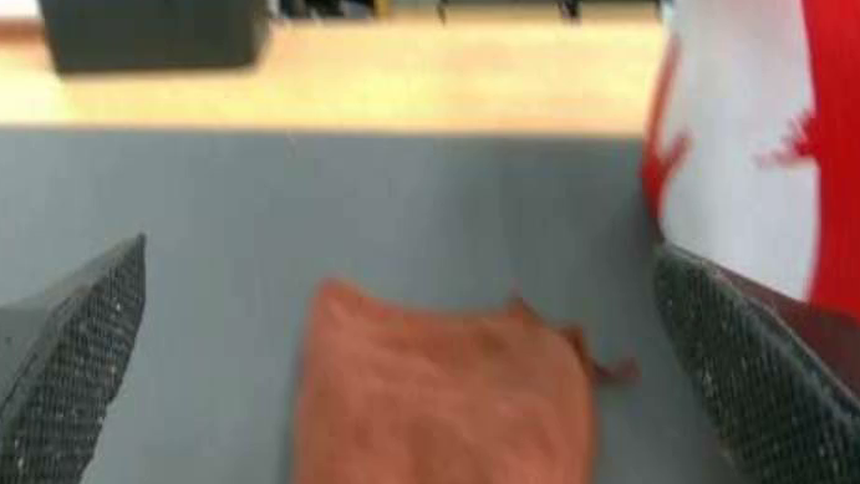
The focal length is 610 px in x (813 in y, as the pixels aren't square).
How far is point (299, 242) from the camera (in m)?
0.41
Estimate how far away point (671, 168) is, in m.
0.34
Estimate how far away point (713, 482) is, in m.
0.26
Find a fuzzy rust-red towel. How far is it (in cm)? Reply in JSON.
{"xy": [444, 443], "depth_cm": 22.8}
